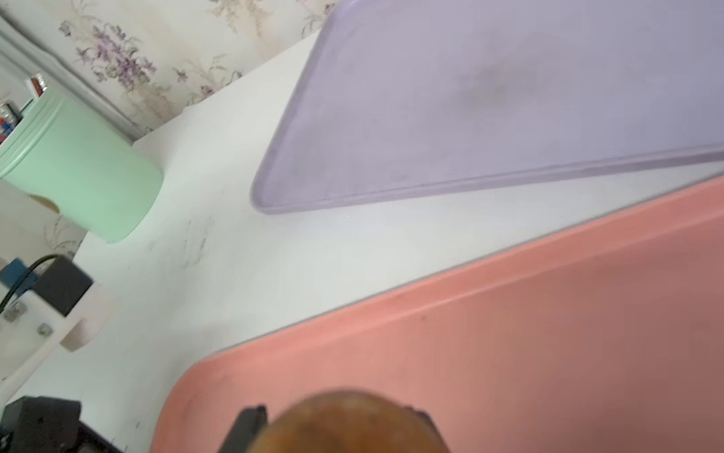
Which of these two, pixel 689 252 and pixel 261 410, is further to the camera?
pixel 689 252

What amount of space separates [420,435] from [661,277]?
160 millimetres

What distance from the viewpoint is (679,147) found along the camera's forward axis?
0.695ft

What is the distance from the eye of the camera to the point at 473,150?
0.908 ft

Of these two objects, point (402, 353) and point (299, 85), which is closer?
point (402, 353)

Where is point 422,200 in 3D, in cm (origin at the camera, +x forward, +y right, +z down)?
(28.3, 3.6, -1.7)

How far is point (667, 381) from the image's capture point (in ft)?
0.574

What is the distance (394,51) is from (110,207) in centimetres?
35.5

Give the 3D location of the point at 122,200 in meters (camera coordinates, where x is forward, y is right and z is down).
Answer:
(0.500, -0.275, -0.029)

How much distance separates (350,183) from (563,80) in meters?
0.148

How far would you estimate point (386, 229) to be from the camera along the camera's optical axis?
0.287 m

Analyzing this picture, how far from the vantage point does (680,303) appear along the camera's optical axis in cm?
18.4

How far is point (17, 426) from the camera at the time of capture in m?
0.205

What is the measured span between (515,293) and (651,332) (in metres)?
0.053

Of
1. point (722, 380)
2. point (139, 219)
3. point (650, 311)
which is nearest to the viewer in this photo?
point (722, 380)

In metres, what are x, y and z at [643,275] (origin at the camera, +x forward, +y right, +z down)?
(0.195, 0.112, 0.017)

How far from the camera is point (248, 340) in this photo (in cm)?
31.2

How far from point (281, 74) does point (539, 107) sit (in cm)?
32.0

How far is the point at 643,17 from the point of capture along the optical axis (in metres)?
0.256

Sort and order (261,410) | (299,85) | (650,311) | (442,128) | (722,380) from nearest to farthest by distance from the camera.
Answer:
(261,410) → (722,380) → (650,311) → (442,128) → (299,85)

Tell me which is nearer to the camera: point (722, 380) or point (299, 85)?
point (722, 380)

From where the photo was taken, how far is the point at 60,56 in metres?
0.635

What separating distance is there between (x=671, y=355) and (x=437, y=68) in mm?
225
